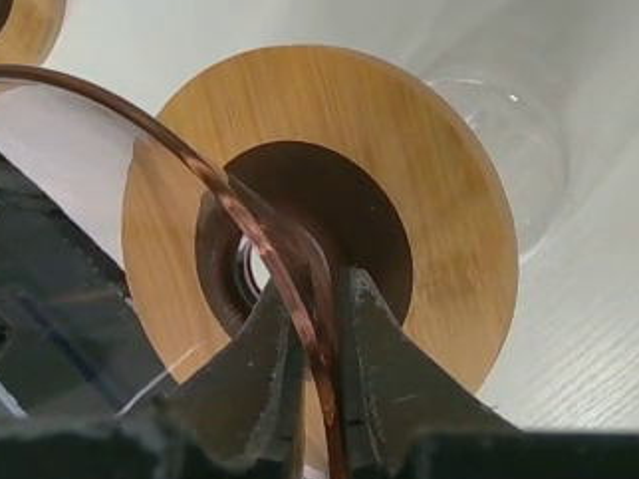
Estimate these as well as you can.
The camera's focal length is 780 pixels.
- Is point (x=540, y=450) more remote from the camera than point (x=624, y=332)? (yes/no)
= no
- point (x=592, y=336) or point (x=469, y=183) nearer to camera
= point (x=469, y=183)
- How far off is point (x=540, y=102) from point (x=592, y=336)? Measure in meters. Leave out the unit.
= 0.102
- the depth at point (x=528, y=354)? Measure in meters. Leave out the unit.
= 0.344
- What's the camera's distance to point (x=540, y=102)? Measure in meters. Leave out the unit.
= 0.317
